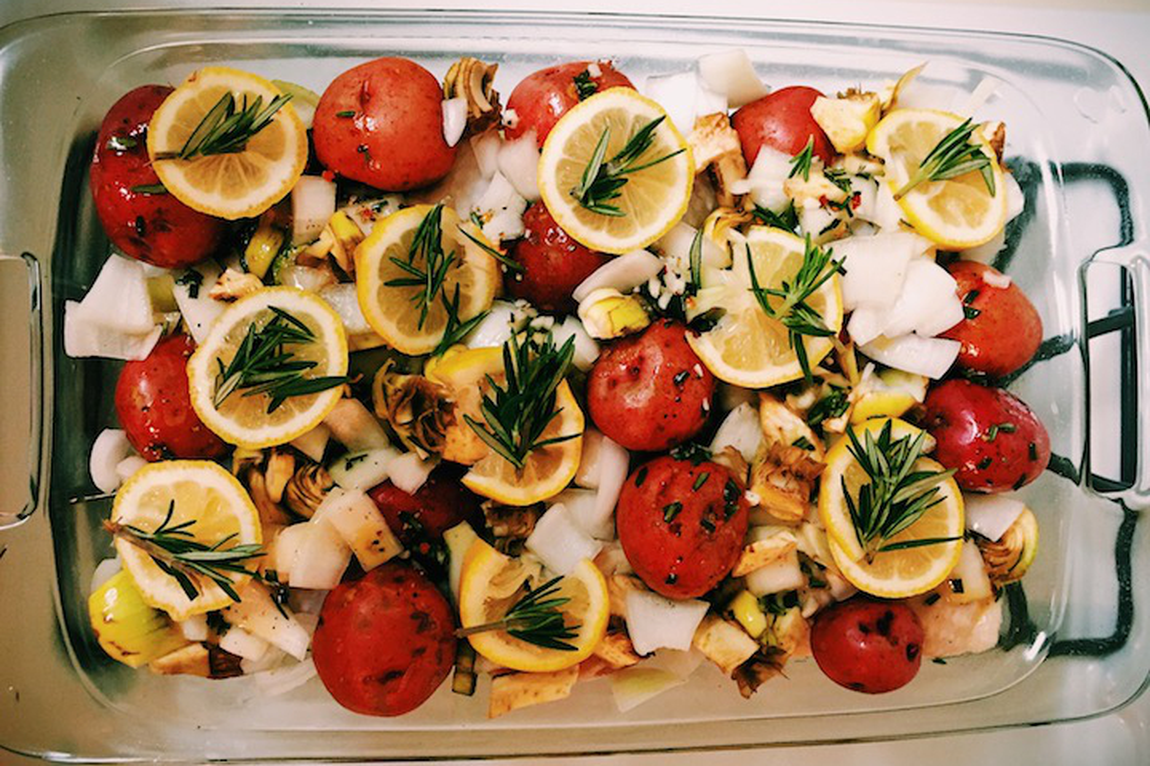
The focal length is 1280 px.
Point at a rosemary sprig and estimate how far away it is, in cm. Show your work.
Pixel: (189, 554)
Opposite edges: (104, 524), (254, 575)
Apparent size = √((254 - 104)² + (575 - 524)²) = 158 px
True size ≈ 5.4 cm
Depth = focal length · true size / apparent size = 1280 · 5.4 / 158 = 43.7 cm
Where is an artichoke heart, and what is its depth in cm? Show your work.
Pixel: (130, 623)
Opposite edges: (95, 591), (163, 655)
Apparent size = √((163 - 95)² + (655 - 591)²) = 93 px
True size ≈ 3.4 cm
Depth = focal length · true size / apparent size = 1280 · 3.4 / 93 = 46.8 cm
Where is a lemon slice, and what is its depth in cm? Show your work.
Pixel: (888, 562)
Opposite edges: (836, 444), (930, 588)
Apparent size = √((930 - 836)² + (588 - 444)²) = 172 px
True size ≈ 6.2 cm
Depth = focal length · true size / apparent size = 1280 · 6.2 / 172 = 46.1 cm
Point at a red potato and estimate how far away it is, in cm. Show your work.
Pixel: (138, 206)
Opposite edges: (112, 106), (176, 267)
Apparent size = √((176 - 112)² + (267 - 106)²) = 173 px
True size ≈ 6.2 cm
Depth = focal length · true size / apparent size = 1280 · 6.2 / 173 = 45.9 cm
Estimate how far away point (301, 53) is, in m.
0.513
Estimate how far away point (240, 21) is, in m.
0.506
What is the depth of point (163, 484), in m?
0.451
